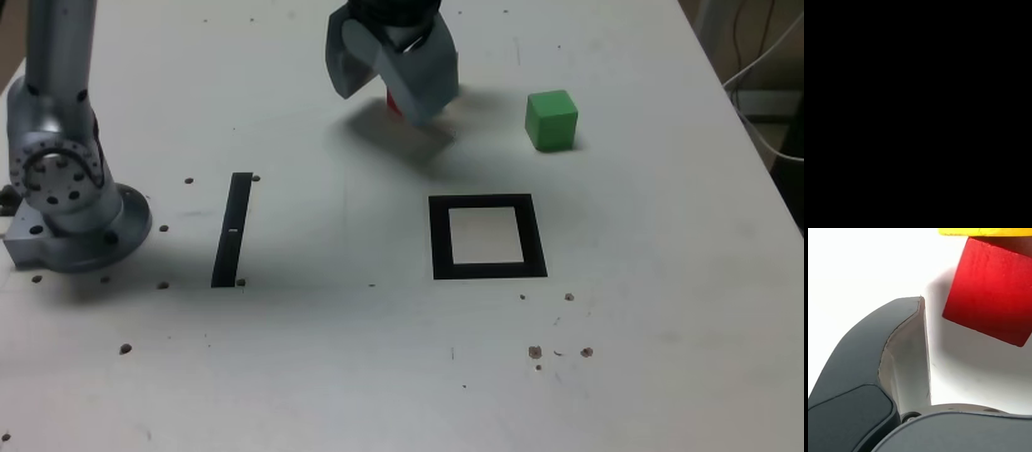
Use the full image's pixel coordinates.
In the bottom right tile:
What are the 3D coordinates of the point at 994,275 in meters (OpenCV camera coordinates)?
(0.031, -0.027, 0.107)

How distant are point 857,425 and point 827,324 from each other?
16.1 centimetres

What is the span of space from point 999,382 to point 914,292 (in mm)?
86

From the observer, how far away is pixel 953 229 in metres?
0.103

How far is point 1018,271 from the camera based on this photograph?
10.4 centimetres

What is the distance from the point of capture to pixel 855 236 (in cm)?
16.2

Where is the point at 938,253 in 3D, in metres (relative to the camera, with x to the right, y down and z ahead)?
(0.011, -0.050, 0.150)

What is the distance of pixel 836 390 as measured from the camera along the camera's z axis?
76 mm

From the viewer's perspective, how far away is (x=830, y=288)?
0.192 meters

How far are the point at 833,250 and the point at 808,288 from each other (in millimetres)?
42

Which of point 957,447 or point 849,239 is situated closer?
point 957,447

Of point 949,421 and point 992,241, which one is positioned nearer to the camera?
point 949,421

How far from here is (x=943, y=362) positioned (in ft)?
0.638

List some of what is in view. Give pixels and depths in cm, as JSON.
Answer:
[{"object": "red cube", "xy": [1003, 290], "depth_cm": 11.0}]

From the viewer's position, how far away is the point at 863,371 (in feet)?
0.264

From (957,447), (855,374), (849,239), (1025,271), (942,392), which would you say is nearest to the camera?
(957,447)

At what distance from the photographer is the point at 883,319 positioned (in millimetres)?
101

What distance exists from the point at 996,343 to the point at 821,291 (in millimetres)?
131
